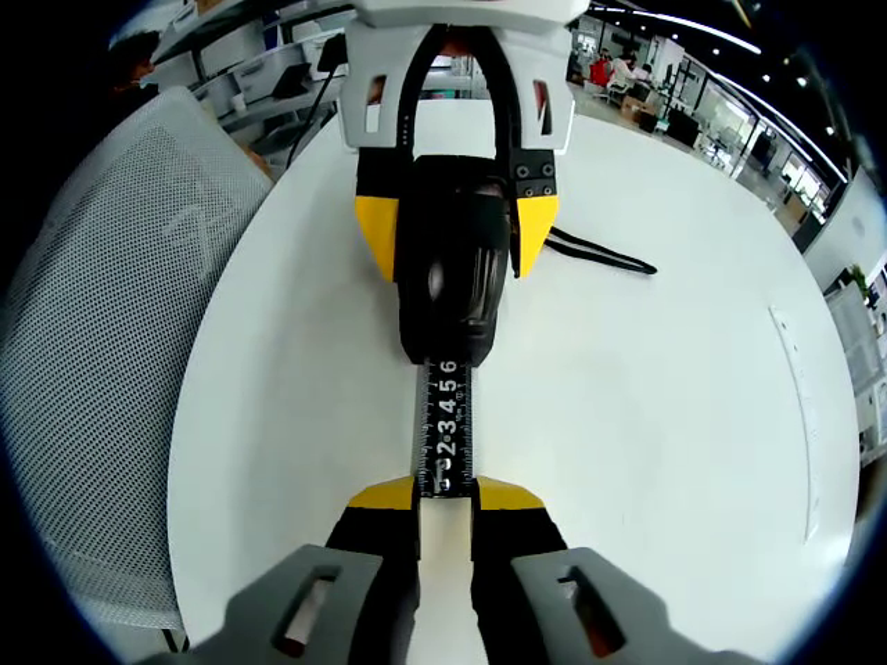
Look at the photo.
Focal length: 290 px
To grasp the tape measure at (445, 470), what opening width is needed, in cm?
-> 2.2 centimetres
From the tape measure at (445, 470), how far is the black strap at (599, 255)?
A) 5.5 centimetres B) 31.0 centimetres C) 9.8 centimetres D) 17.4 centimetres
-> D)
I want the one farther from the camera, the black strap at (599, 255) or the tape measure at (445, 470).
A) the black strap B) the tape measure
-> A)
